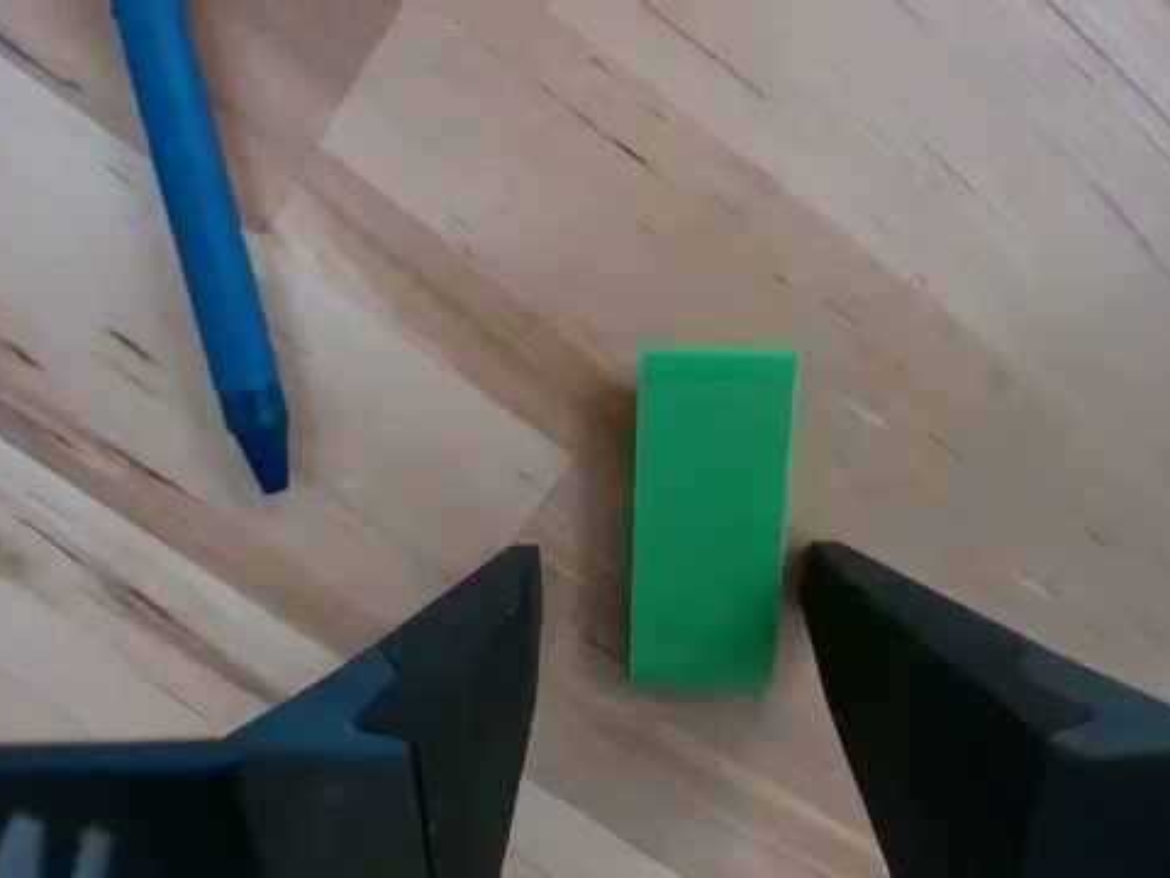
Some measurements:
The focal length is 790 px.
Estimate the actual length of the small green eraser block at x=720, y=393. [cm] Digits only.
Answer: 4.1
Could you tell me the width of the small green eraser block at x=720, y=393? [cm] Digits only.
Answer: 1.7
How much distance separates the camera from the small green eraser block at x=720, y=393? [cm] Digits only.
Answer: 8.8
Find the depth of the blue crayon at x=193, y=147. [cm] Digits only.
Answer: 8.9
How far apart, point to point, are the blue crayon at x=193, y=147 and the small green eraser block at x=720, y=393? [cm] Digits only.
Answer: 6.6
